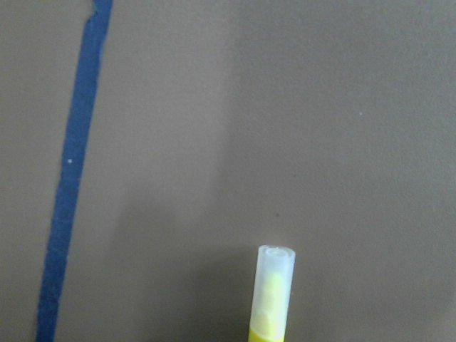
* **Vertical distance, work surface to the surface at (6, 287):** 0.0 centimetres.
